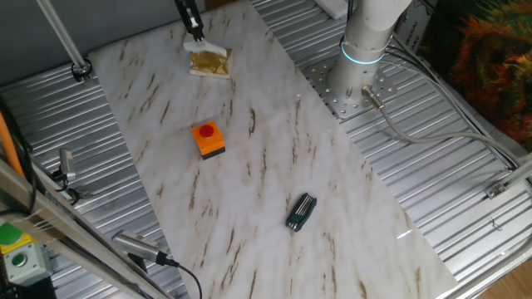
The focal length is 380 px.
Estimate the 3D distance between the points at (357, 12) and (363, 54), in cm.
12.5
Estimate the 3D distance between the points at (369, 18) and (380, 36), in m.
0.08
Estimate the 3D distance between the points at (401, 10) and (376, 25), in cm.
6.5
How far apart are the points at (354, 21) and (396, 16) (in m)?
0.11
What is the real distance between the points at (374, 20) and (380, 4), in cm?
5.2
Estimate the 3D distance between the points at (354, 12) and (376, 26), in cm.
7.3
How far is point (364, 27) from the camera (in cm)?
98.5
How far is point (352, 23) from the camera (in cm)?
101.7
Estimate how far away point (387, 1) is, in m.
0.90
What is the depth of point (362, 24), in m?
0.98
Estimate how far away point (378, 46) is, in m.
1.04
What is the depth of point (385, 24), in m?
0.97
